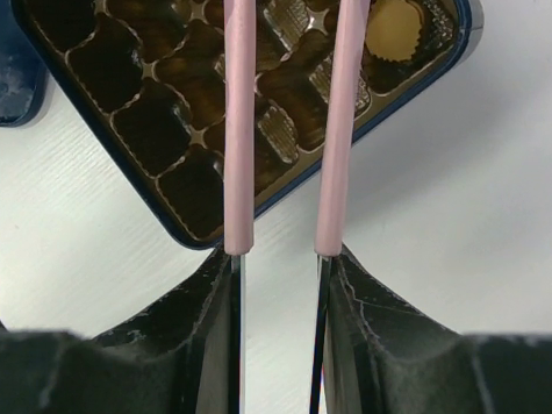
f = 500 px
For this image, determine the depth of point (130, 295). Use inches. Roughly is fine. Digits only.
14

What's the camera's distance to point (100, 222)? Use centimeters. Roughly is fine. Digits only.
35

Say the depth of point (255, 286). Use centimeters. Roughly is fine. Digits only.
34

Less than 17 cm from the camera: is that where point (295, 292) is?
no

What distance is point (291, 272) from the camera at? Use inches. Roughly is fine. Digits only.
13

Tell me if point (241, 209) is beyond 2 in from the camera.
yes

